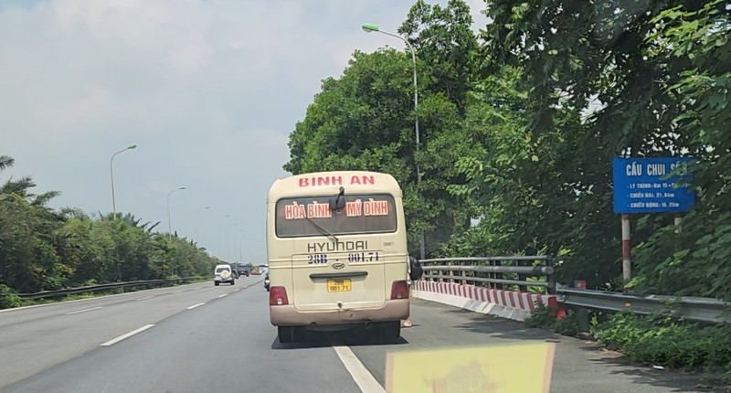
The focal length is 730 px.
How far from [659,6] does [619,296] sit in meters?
4.27

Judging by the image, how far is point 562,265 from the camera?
13.4m

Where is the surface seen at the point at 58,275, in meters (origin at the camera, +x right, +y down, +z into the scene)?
(-17.27, 4.45, 41.09)

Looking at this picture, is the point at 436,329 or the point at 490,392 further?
the point at 436,329

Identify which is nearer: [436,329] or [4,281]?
[436,329]

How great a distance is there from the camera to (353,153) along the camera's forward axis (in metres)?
34.6

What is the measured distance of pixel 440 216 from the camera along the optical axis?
110 ft

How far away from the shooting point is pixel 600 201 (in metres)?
13.3

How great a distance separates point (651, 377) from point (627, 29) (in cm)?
643

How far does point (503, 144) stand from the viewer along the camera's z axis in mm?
14844

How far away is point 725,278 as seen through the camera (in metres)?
8.23

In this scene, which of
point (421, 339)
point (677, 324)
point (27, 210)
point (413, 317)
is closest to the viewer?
point (677, 324)

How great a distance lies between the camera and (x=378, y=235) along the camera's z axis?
11.6 metres

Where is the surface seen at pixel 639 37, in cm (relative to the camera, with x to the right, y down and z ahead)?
(458, -265, 1220)

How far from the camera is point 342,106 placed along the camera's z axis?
34.6 metres

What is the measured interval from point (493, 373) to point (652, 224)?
9096 mm

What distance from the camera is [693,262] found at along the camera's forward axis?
9.39 m

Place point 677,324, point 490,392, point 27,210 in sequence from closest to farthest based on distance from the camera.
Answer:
point 490,392, point 677,324, point 27,210

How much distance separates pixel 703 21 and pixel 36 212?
38.1 m

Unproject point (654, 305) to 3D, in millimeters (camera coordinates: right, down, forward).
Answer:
(3754, 1417, 9469)

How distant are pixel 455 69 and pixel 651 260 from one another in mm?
26048

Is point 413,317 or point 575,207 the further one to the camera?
point 413,317

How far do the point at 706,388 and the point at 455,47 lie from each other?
29.6m
